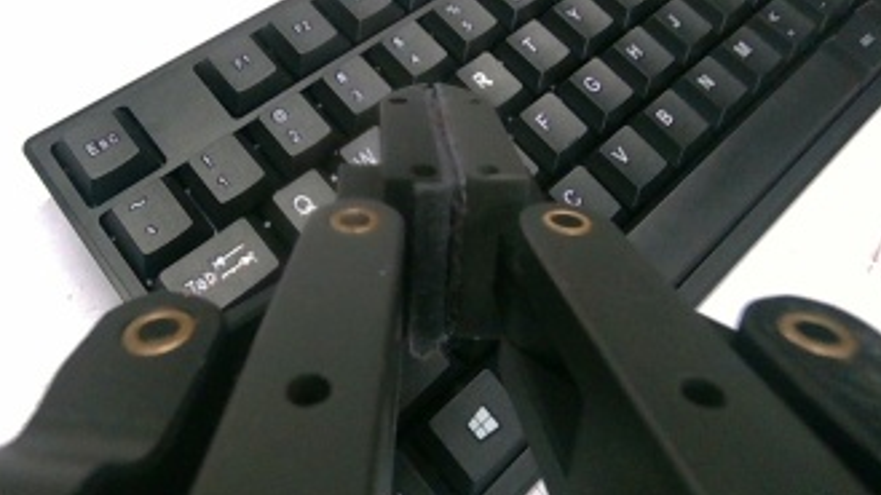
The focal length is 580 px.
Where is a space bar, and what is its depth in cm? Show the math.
Position in the image: (702, 210)
Edges: (726, 139), (772, 184)
Span in the image = √((772 - 726)² + (184 - 139)²) = 64 px
Physical span ≈ 1.6 cm
Depth = focal length · physical span / span in the image = 580 · 1.6 / 64 = 14.5 cm
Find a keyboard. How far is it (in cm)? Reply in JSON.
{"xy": [686, 14], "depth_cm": 16.5}
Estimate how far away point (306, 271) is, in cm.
7.0
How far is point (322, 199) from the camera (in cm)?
12.9
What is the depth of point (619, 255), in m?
0.073
